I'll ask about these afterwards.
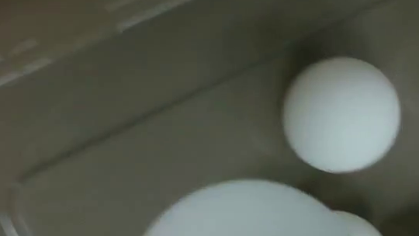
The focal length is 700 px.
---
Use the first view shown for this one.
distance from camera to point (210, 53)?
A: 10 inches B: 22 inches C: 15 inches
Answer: A: 10 inches
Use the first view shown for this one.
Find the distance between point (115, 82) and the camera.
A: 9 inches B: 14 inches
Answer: A: 9 inches
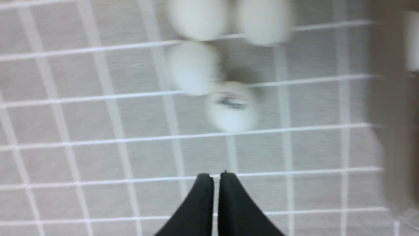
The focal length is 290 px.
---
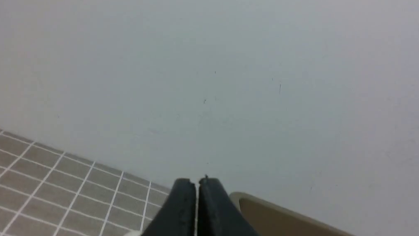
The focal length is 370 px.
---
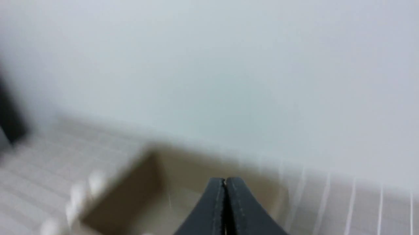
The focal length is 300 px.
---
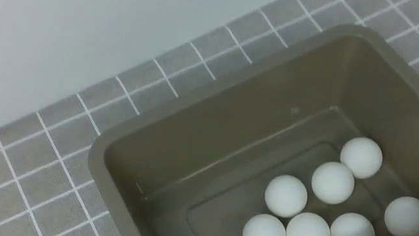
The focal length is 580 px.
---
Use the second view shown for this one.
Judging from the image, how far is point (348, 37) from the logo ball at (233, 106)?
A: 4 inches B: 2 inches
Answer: A: 4 inches
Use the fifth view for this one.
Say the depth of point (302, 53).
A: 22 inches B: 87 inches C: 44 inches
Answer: A: 22 inches
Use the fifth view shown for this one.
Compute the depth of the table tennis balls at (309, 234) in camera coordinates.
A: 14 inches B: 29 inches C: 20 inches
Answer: C: 20 inches
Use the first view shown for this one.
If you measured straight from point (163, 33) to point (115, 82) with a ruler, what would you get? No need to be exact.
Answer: 1 inch
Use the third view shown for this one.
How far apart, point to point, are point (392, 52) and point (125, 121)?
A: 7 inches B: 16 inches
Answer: B: 16 inches
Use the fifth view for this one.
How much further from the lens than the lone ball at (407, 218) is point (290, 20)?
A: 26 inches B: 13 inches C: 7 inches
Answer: C: 7 inches
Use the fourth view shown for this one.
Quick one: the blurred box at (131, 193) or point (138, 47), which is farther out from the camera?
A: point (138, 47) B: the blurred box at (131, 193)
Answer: A: point (138, 47)
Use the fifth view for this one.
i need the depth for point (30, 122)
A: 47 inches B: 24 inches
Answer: B: 24 inches
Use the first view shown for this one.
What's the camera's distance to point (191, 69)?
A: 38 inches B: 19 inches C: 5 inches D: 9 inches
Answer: D: 9 inches
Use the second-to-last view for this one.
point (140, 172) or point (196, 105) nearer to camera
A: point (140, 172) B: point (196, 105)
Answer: A: point (140, 172)
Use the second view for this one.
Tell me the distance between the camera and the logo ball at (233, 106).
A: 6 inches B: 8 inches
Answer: B: 8 inches
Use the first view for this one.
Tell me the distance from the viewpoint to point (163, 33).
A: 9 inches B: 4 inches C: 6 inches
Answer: A: 9 inches
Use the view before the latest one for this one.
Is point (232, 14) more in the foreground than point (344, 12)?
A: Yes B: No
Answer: B: No
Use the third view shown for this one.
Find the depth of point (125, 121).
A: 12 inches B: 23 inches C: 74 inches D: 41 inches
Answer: B: 23 inches
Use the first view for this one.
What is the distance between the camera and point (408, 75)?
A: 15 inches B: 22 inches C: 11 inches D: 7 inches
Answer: C: 11 inches
